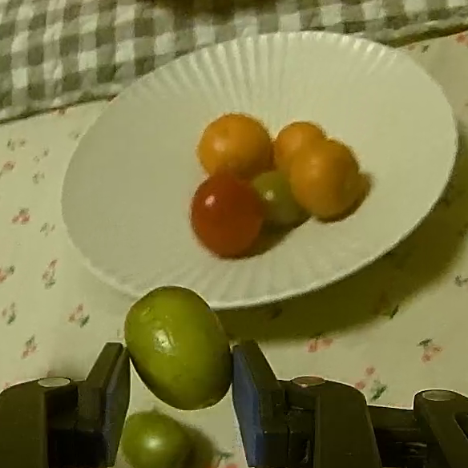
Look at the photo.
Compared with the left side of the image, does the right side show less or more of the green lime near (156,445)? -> less
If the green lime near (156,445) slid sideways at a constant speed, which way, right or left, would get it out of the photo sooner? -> left
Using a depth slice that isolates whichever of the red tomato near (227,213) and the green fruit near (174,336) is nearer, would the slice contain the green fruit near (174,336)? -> yes
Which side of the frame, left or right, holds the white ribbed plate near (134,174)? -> left
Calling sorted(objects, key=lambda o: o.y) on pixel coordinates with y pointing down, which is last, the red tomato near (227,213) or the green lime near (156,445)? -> the green lime
